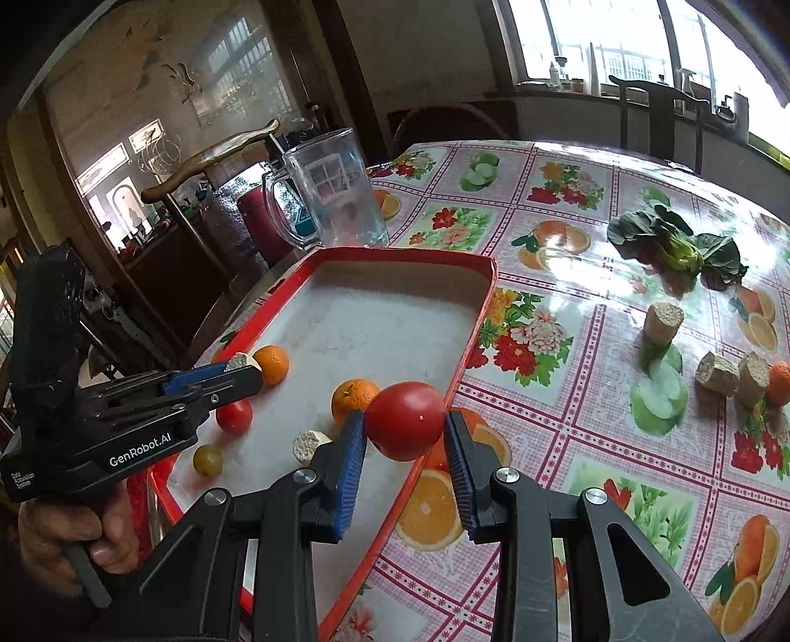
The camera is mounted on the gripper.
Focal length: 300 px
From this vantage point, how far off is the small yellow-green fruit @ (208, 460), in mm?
~181 mm
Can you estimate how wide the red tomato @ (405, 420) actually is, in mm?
~33 mm
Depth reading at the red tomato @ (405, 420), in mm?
~108 mm
